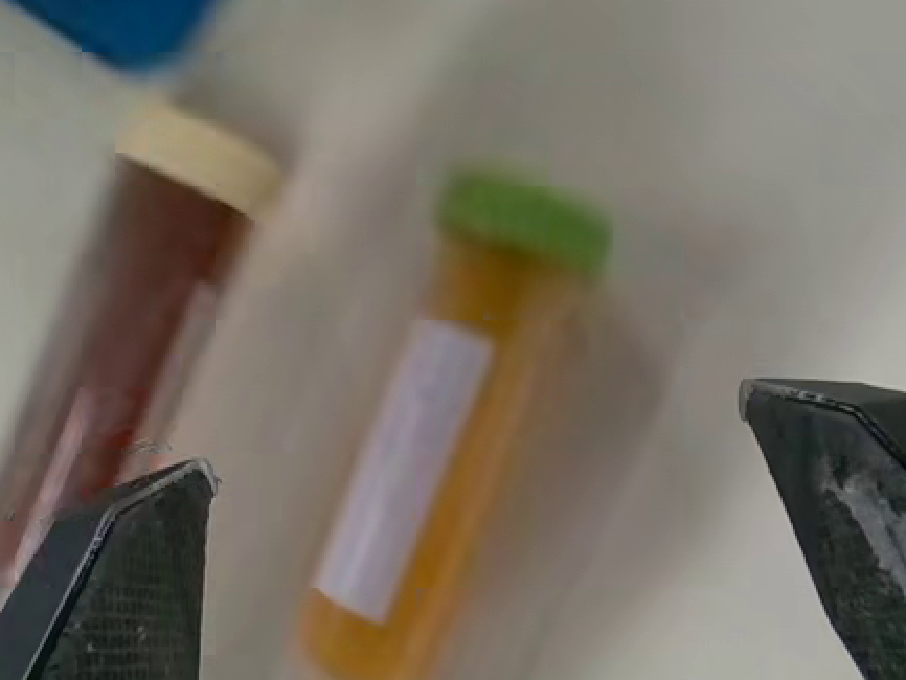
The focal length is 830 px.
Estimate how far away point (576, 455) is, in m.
0.17
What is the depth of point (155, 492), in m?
0.09
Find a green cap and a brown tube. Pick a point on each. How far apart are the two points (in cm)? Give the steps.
Green cap: at (488, 206), depth ≈ 15.5 cm
Brown tube: at (191, 189), depth ≈ 16.2 cm
Gap in the image plane ≈ 5.8 cm
Depth gap = 16.2 - 15.5 = 0.7 cm
Straight-line distance = √(gap in the image plane² + depth gap²) = √(5.8² + 0.7²) = 5.8 cm
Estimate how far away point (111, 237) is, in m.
0.17
